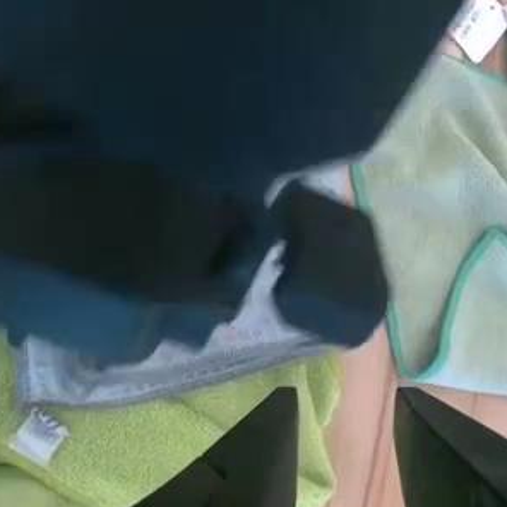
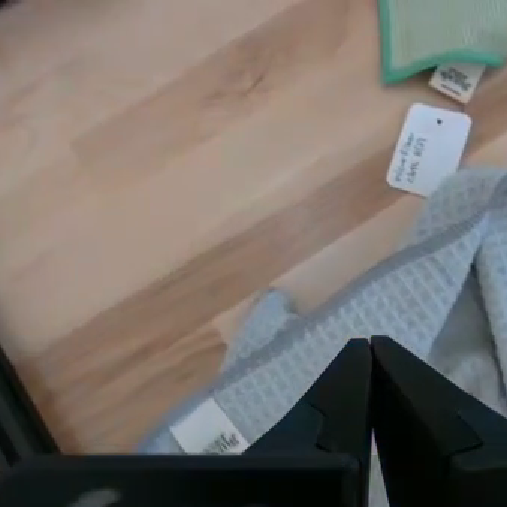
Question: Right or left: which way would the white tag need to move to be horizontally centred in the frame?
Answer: left

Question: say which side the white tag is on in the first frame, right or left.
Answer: left

